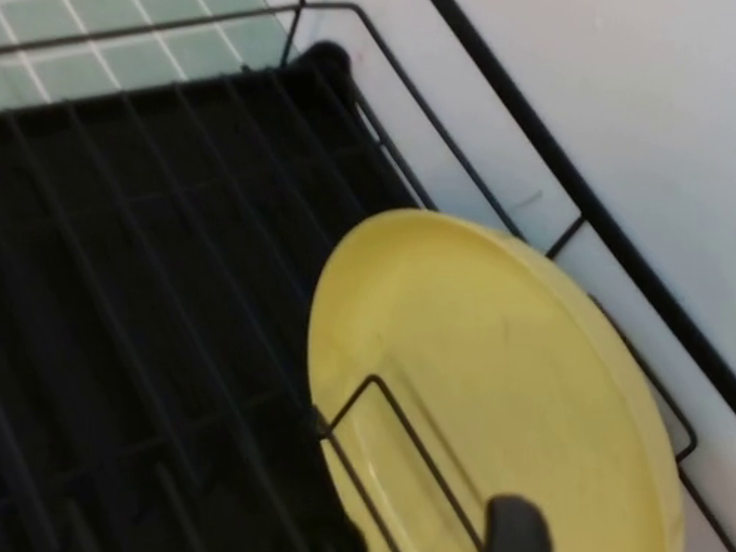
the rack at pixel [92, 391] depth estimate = 405 millimeters.
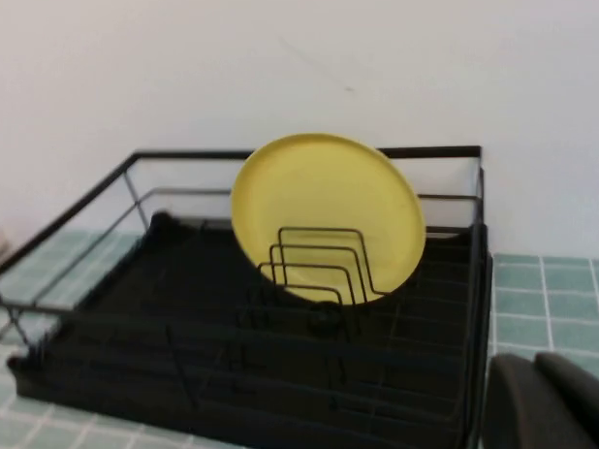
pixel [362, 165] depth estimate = 537 millimeters.
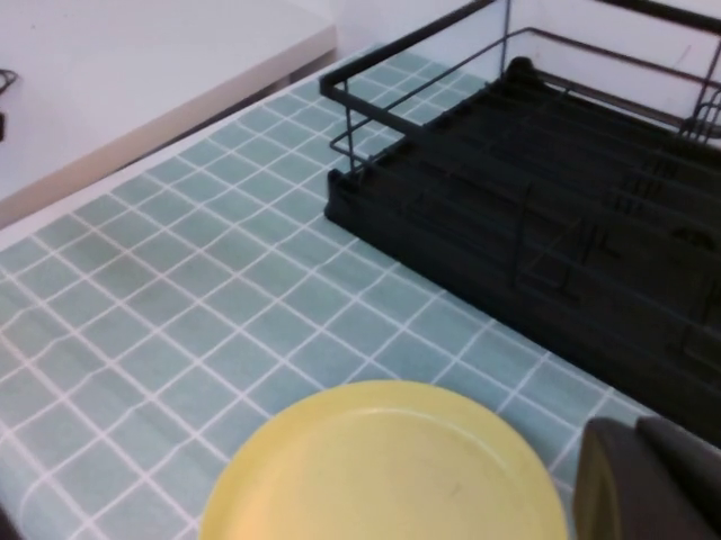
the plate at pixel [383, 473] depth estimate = 410 millimeters.
